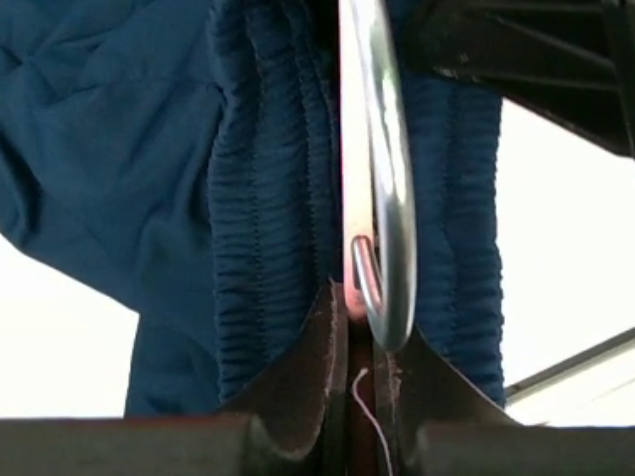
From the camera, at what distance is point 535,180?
387 millimetres

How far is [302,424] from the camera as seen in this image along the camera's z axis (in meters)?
0.076

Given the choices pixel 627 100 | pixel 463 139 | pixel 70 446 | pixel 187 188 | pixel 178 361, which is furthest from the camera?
pixel 178 361

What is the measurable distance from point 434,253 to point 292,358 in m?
0.068

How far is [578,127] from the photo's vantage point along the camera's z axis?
141mm

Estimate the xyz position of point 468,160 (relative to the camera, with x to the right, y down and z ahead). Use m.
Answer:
(0.039, -0.020, 0.168)

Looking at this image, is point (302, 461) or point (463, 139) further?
point (463, 139)

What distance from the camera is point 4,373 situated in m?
0.415

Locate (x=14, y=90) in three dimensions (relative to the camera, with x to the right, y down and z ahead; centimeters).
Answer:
(-16.7, -8.2, 37.7)

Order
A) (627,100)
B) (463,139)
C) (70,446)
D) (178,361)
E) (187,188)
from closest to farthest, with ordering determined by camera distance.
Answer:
1. (70,446)
2. (627,100)
3. (463,139)
4. (187,188)
5. (178,361)

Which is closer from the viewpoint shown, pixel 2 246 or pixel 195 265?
pixel 195 265

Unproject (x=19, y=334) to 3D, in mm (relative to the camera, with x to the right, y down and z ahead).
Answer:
(-179, 58, 416)

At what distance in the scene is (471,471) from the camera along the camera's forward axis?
1.28 inches

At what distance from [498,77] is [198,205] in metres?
0.223

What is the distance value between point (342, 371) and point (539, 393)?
0.319m

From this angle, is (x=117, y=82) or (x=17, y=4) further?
(x=17, y=4)

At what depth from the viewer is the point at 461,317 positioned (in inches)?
6.29

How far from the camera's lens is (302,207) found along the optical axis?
18.2 cm

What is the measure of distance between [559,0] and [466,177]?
0.052 m

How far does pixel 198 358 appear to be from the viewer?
1.277 feet

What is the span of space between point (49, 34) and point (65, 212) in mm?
103

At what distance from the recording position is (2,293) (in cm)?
41.8

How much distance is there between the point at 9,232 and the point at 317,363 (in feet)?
1.171
